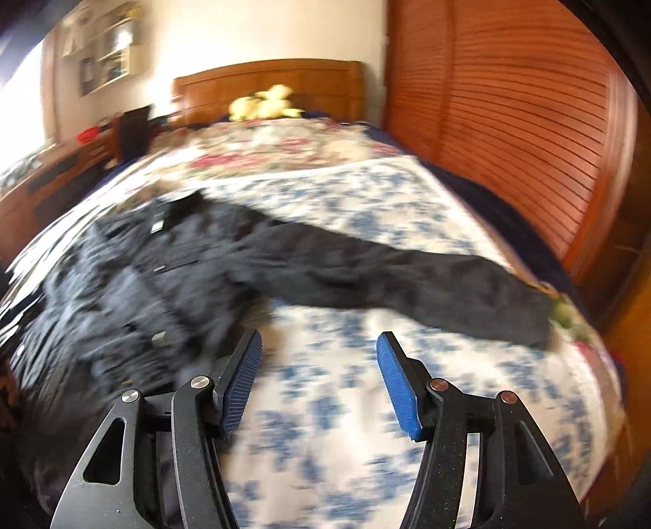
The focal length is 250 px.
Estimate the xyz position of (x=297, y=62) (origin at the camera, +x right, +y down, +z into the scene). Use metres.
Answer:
(-0.158, -1.471, 1.316)

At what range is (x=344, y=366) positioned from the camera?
23.7cm

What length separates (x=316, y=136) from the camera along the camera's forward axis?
45.26 inches

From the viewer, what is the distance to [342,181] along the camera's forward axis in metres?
0.60

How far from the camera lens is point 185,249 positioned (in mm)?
385

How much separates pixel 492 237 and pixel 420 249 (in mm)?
146

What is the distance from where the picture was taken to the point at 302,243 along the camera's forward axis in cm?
35.9

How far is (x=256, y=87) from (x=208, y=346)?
1.81 metres

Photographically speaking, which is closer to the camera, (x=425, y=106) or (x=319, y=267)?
(x=319, y=267)

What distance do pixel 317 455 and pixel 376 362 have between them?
11.0cm

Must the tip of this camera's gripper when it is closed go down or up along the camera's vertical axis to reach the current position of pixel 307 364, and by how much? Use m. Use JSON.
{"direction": "down", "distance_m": 0.060}

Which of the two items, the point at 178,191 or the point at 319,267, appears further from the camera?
the point at 178,191

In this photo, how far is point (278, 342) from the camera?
0.27 meters

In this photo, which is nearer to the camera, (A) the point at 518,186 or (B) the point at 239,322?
(B) the point at 239,322

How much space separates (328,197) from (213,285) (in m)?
0.34

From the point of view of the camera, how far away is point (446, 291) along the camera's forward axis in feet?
0.90

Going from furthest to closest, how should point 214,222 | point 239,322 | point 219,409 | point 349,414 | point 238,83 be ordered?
1. point 238,83
2. point 214,222
3. point 239,322
4. point 349,414
5. point 219,409

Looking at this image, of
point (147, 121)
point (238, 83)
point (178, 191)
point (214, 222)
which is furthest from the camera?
point (238, 83)

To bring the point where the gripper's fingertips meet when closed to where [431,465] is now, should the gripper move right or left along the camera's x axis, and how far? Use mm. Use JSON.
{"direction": "right", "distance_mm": 26}

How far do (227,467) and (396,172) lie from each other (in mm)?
649

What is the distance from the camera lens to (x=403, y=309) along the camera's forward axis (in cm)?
27.6

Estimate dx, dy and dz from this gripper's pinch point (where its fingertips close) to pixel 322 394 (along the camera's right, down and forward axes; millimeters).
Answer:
(2, 78, 83)

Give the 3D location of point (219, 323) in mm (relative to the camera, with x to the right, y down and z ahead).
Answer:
(-110, 60, 258)

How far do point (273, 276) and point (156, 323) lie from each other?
157 mm

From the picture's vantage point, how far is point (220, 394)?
0.07 m

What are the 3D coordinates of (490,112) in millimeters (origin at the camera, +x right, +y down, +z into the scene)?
(479, -442, 473)

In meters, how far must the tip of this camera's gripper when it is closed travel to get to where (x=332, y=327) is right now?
0.15
